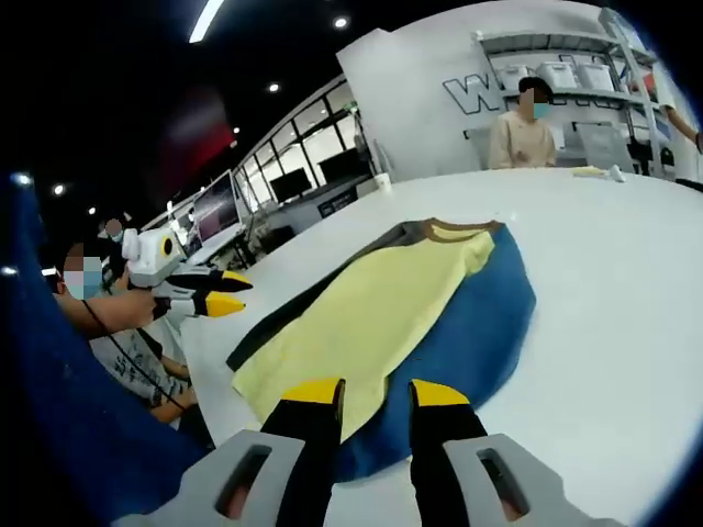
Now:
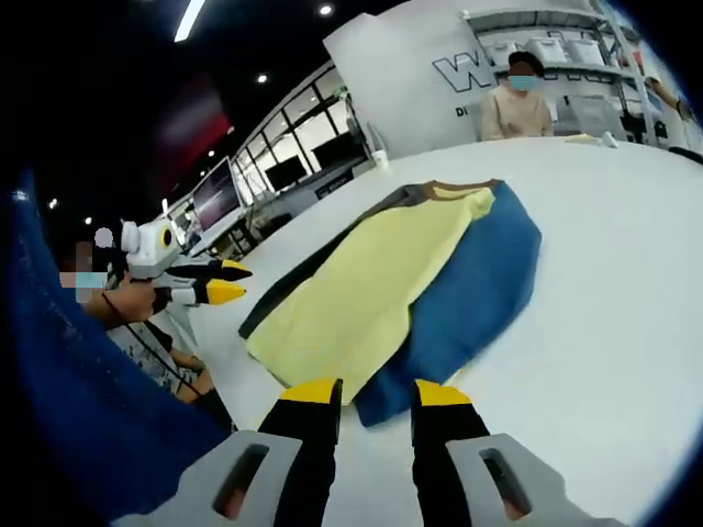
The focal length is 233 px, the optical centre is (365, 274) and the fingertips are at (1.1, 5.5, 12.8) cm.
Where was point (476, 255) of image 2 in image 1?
[468, 317]
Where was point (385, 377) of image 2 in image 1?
[357, 445]
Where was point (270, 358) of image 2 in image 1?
[255, 396]
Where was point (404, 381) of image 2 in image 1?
[375, 447]
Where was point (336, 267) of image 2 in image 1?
[325, 309]
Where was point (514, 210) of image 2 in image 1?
[513, 263]
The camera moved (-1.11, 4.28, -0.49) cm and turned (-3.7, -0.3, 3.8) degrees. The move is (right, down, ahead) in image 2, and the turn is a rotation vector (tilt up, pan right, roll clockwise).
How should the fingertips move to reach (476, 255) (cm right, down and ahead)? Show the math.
Same point in image 1: (468, 317)
Lens distortion: too large to triangulate
Depth by eye ≈ 21.7 cm
Right of the camera ≈ 11.2 cm
Down from the camera ≈ -2.0 cm
Offset = (right, down, depth) - fingertips = (11.2, -2.0, 21.7) - (1.1, 5.5, 12.8) = (10.1, -7.5, 8.9) cm
Between the fingers? no
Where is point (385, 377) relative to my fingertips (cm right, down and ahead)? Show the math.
Same point in image 1: (357, 445)
Lens distortion: too large to triangulate
Depth by eye ≈ 15.7 cm
Right of the camera ≈ 1.4 cm
Down from the camera ≈ 7.4 cm
Offset = (right, down, depth) - fingertips = (1.4, 7.4, 15.7) - (1.1, 5.5, 12.8) = (0.3, 1.9, 2.9) cm
Between the fingers? no
